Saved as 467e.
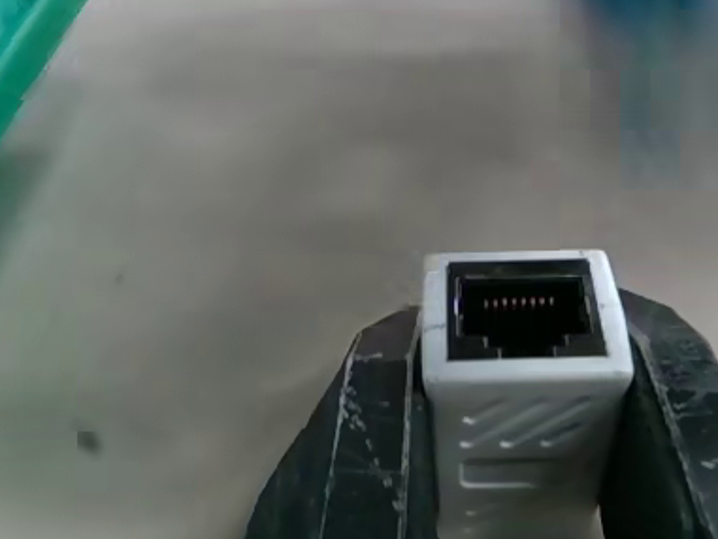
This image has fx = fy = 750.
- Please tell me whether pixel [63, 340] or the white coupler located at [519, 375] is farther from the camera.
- Of pixel [63, 340] and the white coupler located at [519, 375], the one farther from the camera is pixel [63, 340].
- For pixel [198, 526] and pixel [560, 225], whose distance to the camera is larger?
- Between pixel [198, 526] and pixel [560, 225], the more distant from the lens is pixel [560, 225].
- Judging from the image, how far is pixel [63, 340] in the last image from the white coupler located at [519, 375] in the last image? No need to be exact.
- The straight-line distance between pixel [63, 340] in the last image and the white coupler located at [519, 375] in the last image is 7 centimetres.
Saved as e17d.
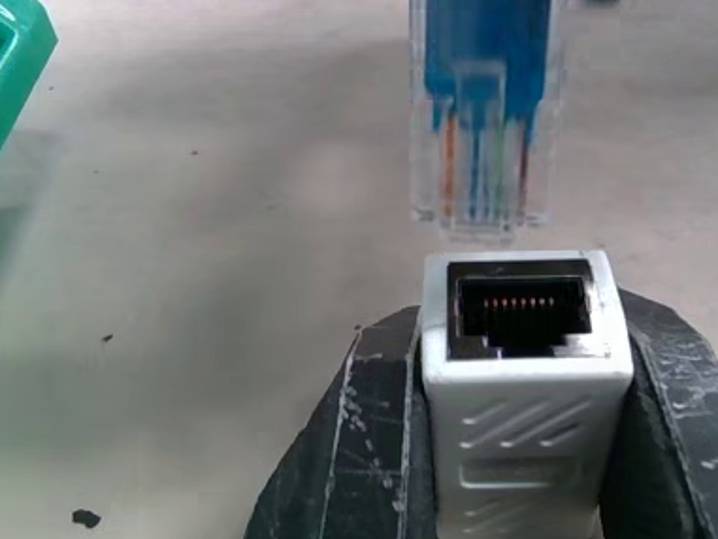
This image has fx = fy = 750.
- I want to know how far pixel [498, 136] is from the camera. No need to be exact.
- The camera is separated from pixel [498, 136] by 7 centimetres.
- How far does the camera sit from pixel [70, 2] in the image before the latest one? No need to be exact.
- Pixel [70, 2] in the image before the latest one lies at roughly 14 centimetres from the camera.
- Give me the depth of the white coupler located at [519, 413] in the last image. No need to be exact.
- The white coupler located at [519, 413] in the last image appears at a camera distance of 7 centimetres.
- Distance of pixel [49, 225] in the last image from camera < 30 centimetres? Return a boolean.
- True
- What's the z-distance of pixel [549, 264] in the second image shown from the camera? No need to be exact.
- Pixel [549, 264] in the second image shown sits 8 centimetres from the camera.
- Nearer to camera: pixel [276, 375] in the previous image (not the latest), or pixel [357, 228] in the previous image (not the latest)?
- Checking pixel [276, 375] in the previous image (not the latest) against pixel [357, 228] in the previous image (not the latest), the one with less depth is pixel [276, 375] in the previous image (not the latest).
